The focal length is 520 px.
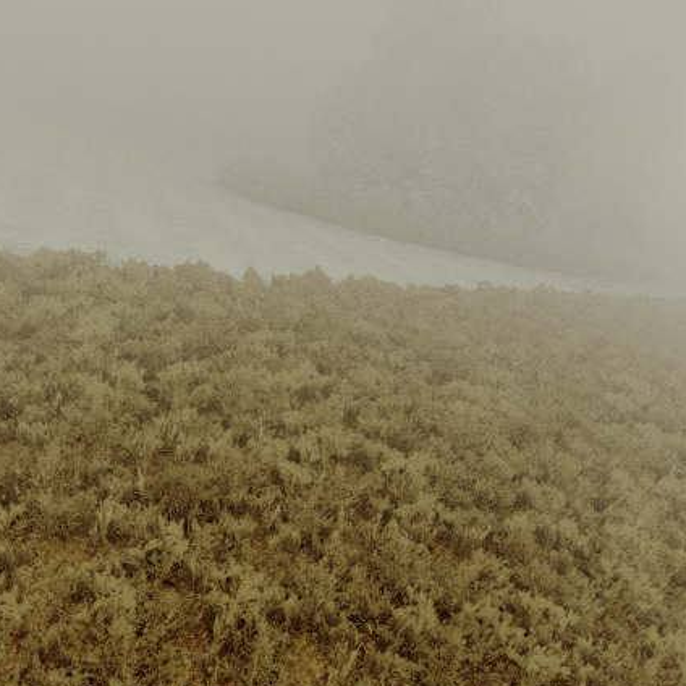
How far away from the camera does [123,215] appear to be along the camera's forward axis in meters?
21.2

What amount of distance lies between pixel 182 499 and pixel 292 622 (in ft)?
5.89

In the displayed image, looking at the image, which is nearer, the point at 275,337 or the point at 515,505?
the point at 515,505

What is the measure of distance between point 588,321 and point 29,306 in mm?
17757

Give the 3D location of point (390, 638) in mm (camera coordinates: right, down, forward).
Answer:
(436, 2683, 4546)

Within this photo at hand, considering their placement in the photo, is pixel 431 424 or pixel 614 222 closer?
pixel 431 424

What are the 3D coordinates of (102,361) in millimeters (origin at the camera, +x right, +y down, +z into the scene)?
(-3597, 297, 7849)

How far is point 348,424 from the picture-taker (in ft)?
28.1

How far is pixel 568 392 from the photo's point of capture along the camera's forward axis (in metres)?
11.7

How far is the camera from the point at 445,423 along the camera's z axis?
8341mm

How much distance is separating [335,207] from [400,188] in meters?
8.11

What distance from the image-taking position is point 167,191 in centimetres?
2886

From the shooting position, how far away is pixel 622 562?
621 cm

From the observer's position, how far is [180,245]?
1898cm

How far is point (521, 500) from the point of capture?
7.40 meters

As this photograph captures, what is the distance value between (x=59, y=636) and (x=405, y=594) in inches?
126

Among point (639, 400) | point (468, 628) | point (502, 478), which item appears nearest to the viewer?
point (468, 628)

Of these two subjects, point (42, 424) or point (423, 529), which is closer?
point (423, 529)

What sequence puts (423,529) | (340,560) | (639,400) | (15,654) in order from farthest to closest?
(639,400) → (423,529) → (340,560) → (15,654)

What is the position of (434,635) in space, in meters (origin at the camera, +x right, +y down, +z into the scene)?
(0.77, 2.47, 4.23)
